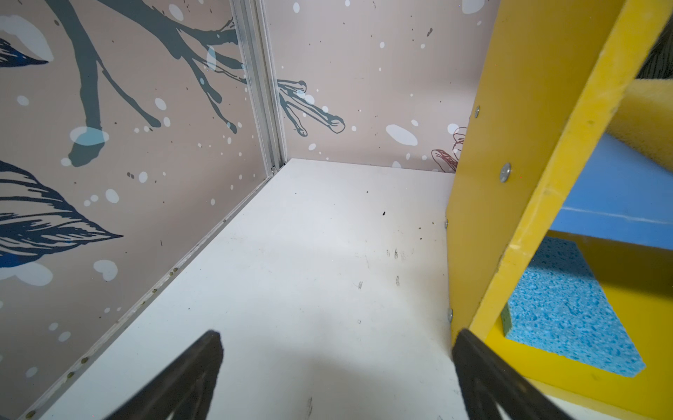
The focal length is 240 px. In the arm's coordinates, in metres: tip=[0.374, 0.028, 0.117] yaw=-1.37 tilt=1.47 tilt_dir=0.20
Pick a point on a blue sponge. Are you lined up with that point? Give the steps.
Blue sponge: pixel (559, 317)
Spot straight below the gripper: below the picture
Offset right in the picture ≈ 0.172 m
Offset up in the picture ≈ 0.056 m
Picture right, in the arm's axes = (cos(yaw), sin(yaw)) = (cos(-1.37), sin(-1.37)) = (0.199, -0.980)
Picture up, in the arm's axes = (-sin(yaw), cos(yaw)) = (0.980, 0.199)
Move = offset right × picture right + offset up × picture up = 0.172 × (0.199, -0.980) + 0.056 × (0.980, 0.199) = (0.089, -0.157) m
New position = tip + move = (0.374, 0.028) + (0.089, -0.157) = (0.463, -0.129) m
Distance to move = √(0.089² + (-0.157)²) = 0.180 m
Lined up (within 0.02 m)? 0.180 ≥ 0.02, so no
